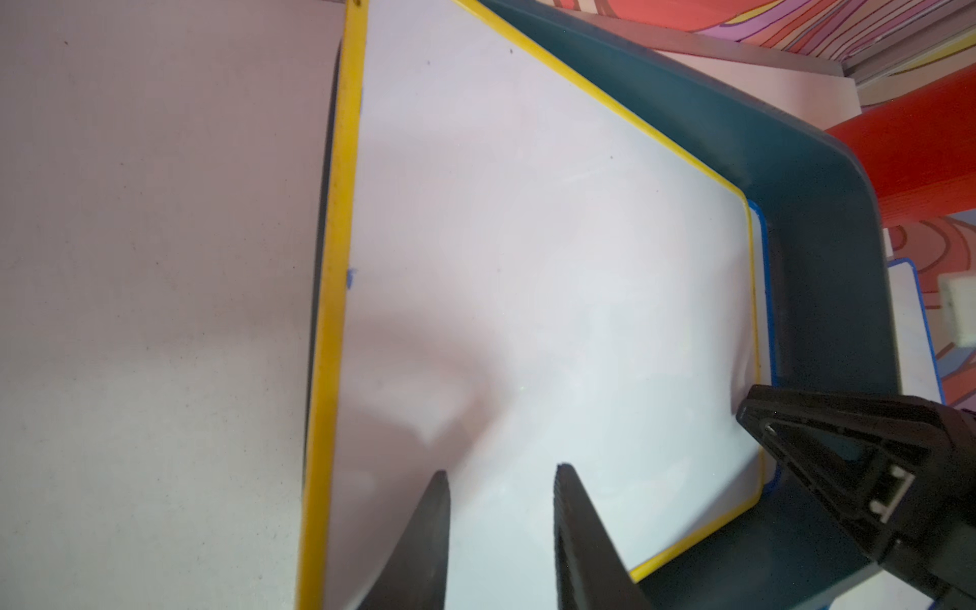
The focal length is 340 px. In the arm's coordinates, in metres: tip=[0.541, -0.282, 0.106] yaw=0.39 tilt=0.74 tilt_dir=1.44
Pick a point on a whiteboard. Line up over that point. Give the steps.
Whiteboard: pixel (550, 331)
Where the gripper would land: (459, 468)
Offset right in the picture ≈ 0.032 m
Offset up in the picture ≈ 0.044 m
Picture right, in the arm's axes = (cos(yaw), sin(yaw)) = (cos(0.39), sin(0.39)) = (0.925, 0.380)
Picture up, in the arm's axes = (-sin(yaw), cos(yaw)) = (-0.380, 0.925)
Move = offset right × picture right + offset up × picture up = 0.032 × (0.925, 0.380) + 0.044 × (-0.380, 0.925) = (0.013, 0.053) m
New position = tip + move = (0.541, -0.282) + (0.013, 0.053) = (0.554, -0.229) m
Distance to move = √(0.013² + 0.053²) = 0.055 m
Lined up before moving (within 0.02 m)? 0.055 ≥ 0.02, so no
